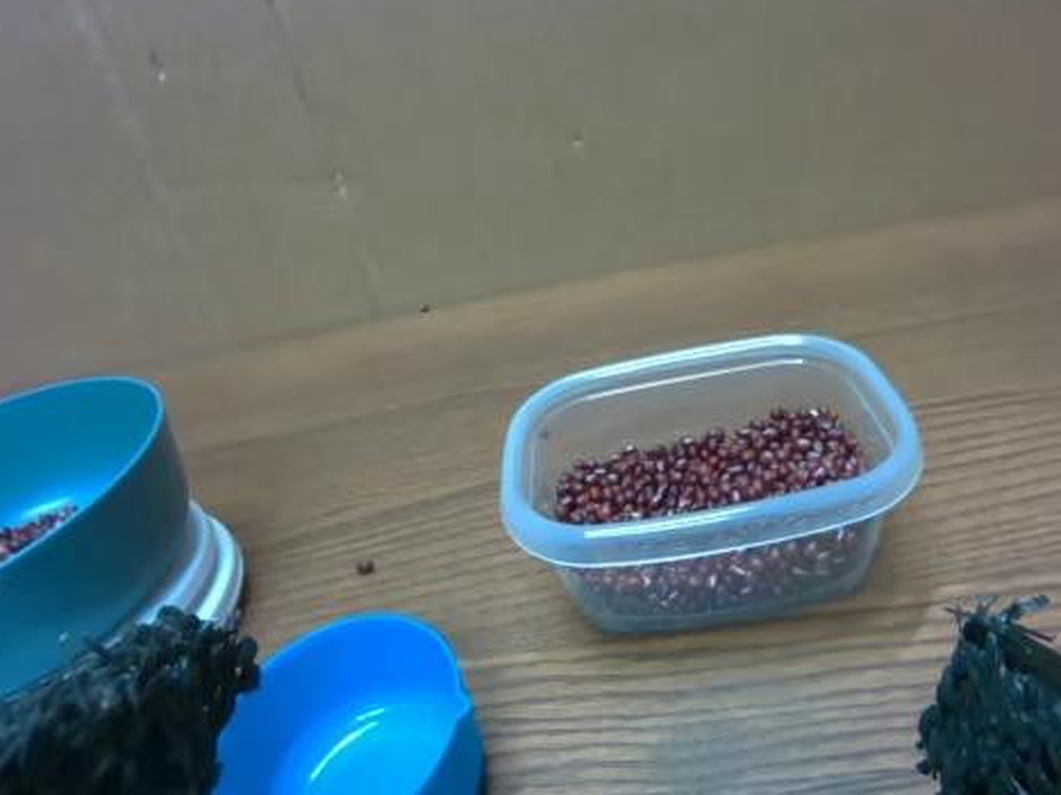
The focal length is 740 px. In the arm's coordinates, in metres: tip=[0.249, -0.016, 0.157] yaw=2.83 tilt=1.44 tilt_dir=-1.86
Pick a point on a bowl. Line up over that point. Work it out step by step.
Bowl: at (721, 566)
Where the gripper would land: below the image
Error right in the image ≈ 0.023 m
Error up in the image ≈ 0.128 m
Image right, in the arm's axes = (cos(yaw), sin(yaw)) = (cos(2.83), sin(2.83)) = (-0.952, 0.307)
Image up, in the arm's axes = (-sin(yaw), cos(yaw)) = (-0.307, -0.952)
Move = error right × image right + error up × image up = 0.023 × (-0.952, 0.307) + 0.128 × (-0.307, -0.952) = (-0.061, -0.115) m
Target = tip + move = (0.249, -0.016) + (-0.061, -0.115) = (0.188, -0.131) m
Length of the move = √((-0.061)² + (-0.115)²) = 0.130 m
Already lined up (within 0.02 m)? 0.130 ≥ 0.02, so no
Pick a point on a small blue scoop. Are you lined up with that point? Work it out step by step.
Small blue scoop: at (353, 723)
Where the gripper would land: below the image
Error right in the image ≈ -0.126 m
Error up in the image ≈ 0.108 m
Image right, in the arm's axes = (cos(yaw), sin(yaw)) = (cos(2.83), sin(2.83)) = (-0.952, 0.307)
Image up, in the arm's axes = (-sin(yaw), cos(yaw)) = (-0.307, -0.952)
Move = error right × image right + error up × image up = -0.126 × (-0.952, 0.307) + 0.108 × (-0.307, -0.952) = (0.087, -0.141) m
Target = tip + move = (0.249, -0.016) + (0.087, -0.141) = (0.336, -0.157) m
Length of the move = √(0.087² + (-0.141)²) = 0.166 m
Lined up (within 0.02 m)? 0.166 ≥ 0.02, so no
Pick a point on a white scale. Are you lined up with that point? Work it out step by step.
White scale: at (201, 589)
Where the gripper would land: below the image
Error right in the image ≈ -0.211 m
Error up in the image ≈ 0.168 m
Image right, in the arm's axes = (cos(yaw), sin(yaw)) = (cos(2.83), sin(2.83)) = (-0.952, 0.307)
Image up, in the arm's axes = (-sin(yaw), cos(yaw)) = (-0.307, -0.952)
Move = error right × image right + error up × image up = -0.211 × (-0.952, 0.307) + 0.168 × (-0.307, -0.952) = (0.149, -0.225) m
Target = tip + move = (0.249, -0.016) + (0.149, -0.225) = (0.398, -0.241) m
Length of the move = √(0.149² + (-0.225)²) = 0.270 m
Lined up (within 0.02 m)? 0.270 ≥ 0.02, so no
